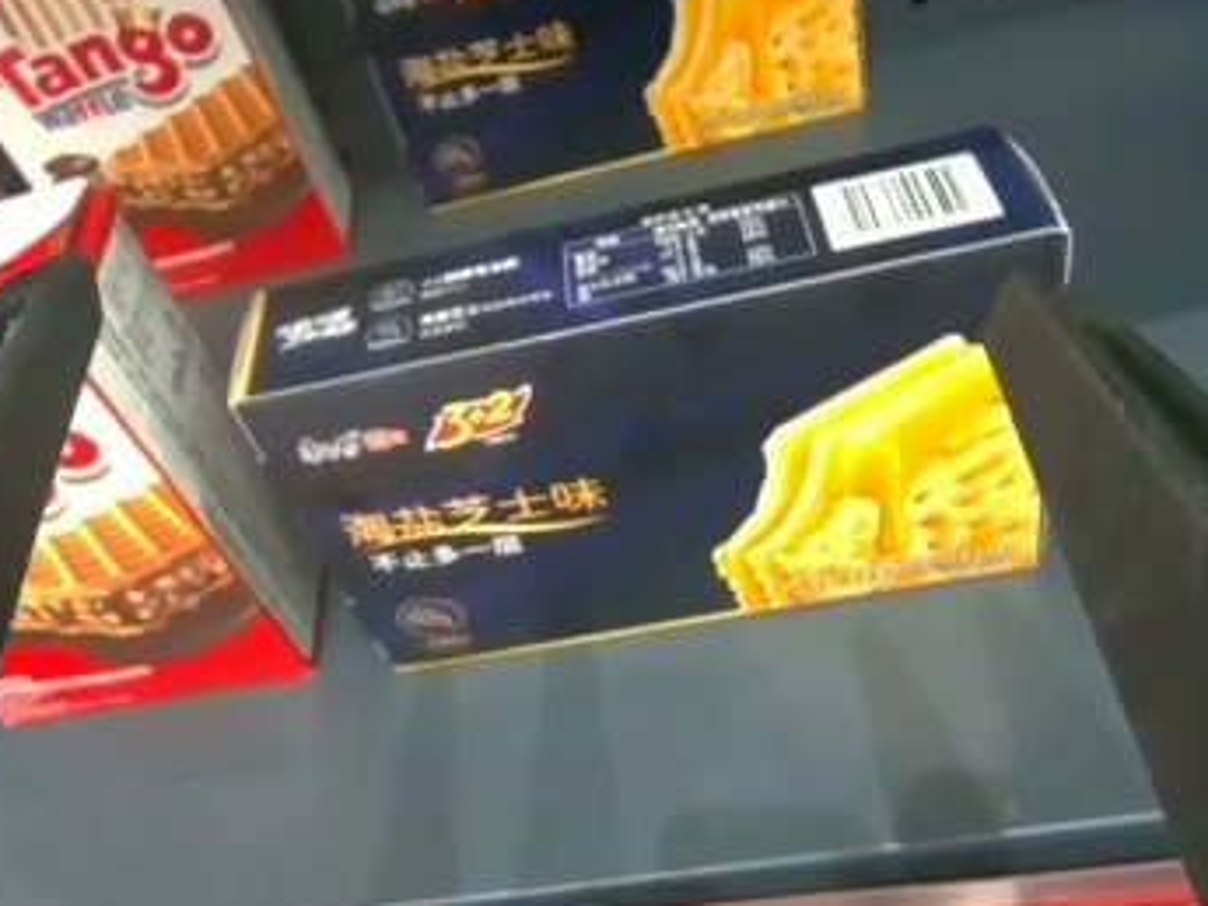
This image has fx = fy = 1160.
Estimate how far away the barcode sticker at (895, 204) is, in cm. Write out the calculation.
Real size ≈ 3.1 cm
Edge pixels: (822, 220), (990, 184)
Apparent size = √((990 - 822)² + (220 - 184)²) = 172 px
Distance from the camera = focal length × real size / apparent size = 1160 × 3.1 / 172 = 20.9 cm
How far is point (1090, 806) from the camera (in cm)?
23.1
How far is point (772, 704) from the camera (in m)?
0.264
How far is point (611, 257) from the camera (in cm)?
22.6
